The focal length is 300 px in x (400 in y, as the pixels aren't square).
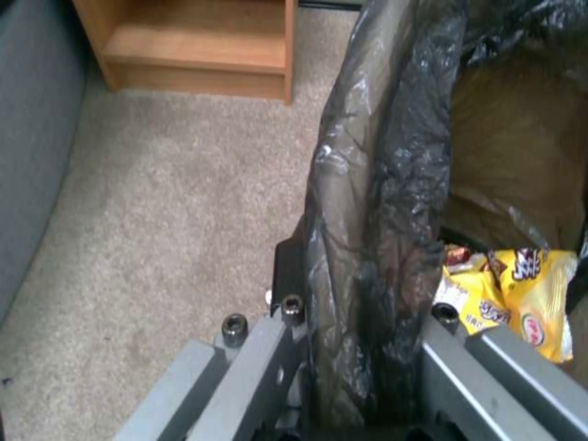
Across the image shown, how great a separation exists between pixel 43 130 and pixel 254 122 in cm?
39.1

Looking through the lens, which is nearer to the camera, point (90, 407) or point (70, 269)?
point (90, 407)

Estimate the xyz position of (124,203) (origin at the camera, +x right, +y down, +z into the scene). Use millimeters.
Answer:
(-320, -26, 563)

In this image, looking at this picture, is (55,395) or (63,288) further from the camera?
(63,288)

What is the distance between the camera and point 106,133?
2.093 feet

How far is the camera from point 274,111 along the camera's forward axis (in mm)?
687

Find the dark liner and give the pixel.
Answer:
(380, 183)

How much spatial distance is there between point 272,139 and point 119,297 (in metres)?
0.369

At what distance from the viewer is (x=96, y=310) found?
475 millimetres

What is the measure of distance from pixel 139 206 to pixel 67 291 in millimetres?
156

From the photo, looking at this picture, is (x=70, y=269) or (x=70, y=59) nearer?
(x=70, y=269)

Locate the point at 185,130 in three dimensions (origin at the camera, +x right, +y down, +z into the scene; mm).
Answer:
(-235, -149, 652)

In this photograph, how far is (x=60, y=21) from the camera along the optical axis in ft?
1.970

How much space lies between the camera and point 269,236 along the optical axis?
21.47 inches

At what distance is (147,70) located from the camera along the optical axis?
2.212 feet

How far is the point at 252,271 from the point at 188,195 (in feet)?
0.586

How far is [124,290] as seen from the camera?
1.613ft

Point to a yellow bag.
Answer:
(520, 294)

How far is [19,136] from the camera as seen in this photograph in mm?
479
